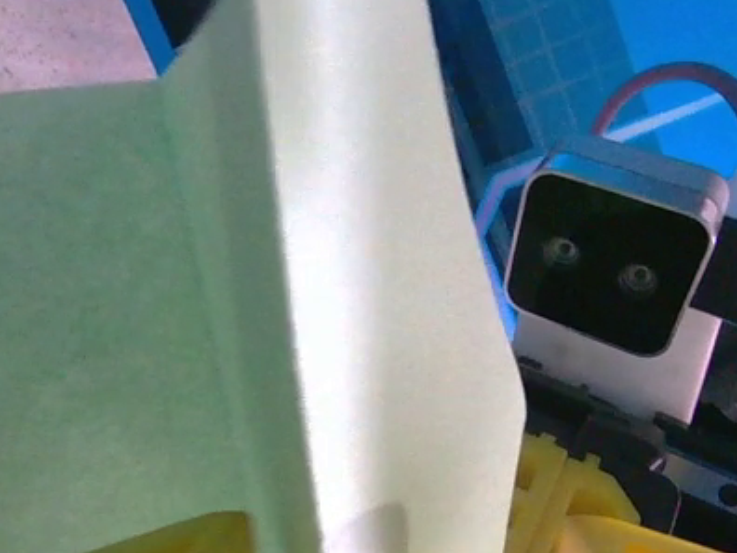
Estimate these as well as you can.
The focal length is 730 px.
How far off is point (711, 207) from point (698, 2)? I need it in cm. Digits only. 58.9
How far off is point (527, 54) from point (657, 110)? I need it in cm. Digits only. 13.2
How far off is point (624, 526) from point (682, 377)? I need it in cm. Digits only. 11.6
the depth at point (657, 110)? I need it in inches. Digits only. 26.0
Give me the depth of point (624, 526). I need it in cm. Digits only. 8.3
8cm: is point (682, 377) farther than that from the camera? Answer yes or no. yes
